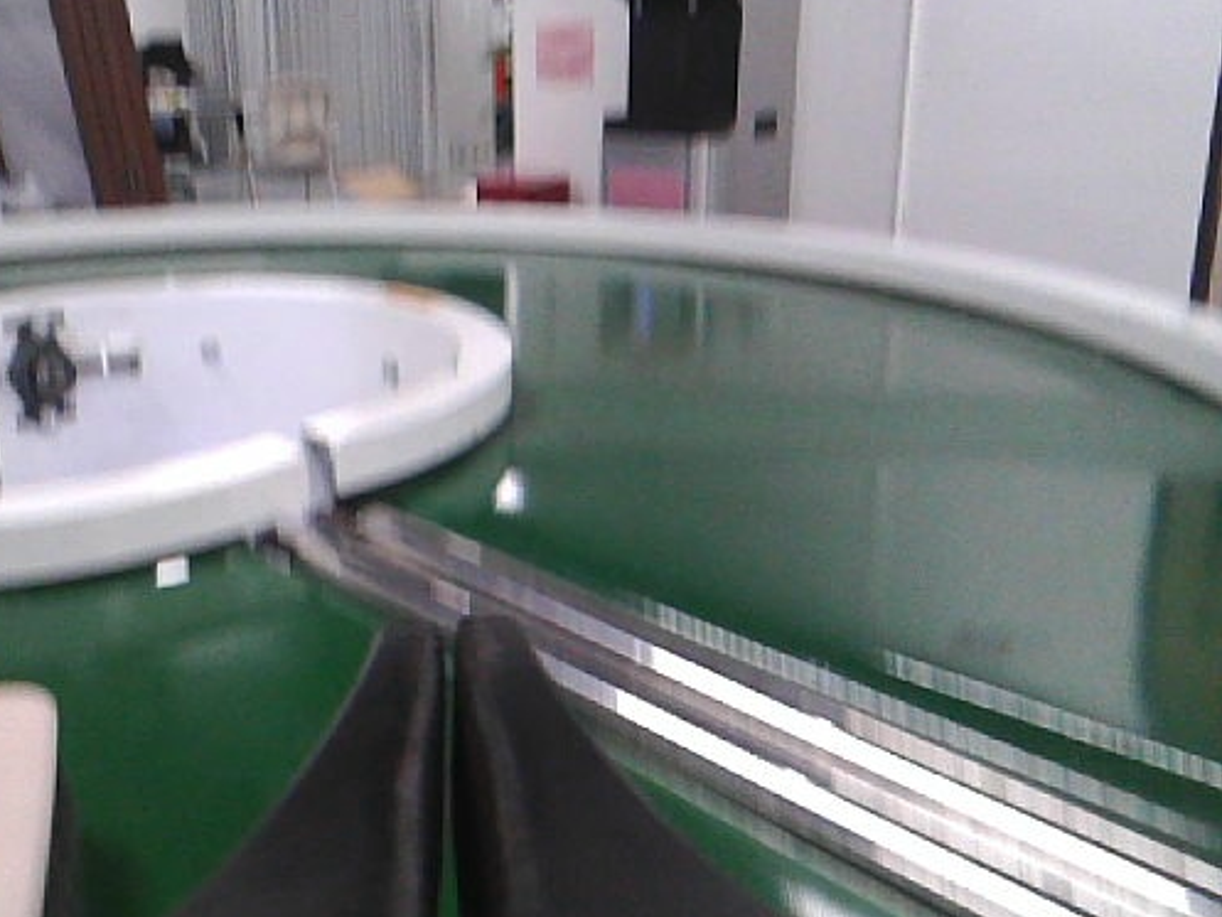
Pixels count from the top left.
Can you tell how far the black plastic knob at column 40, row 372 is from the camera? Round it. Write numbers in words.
one hundred twelve centimetres

